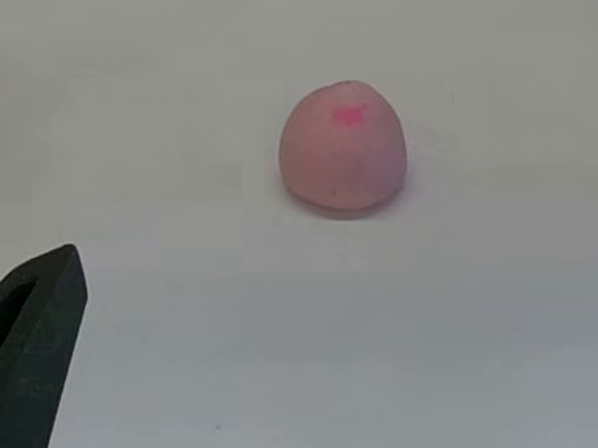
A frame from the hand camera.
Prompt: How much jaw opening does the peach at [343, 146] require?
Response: 5.8cm

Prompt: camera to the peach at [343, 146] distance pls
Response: 37.2cm

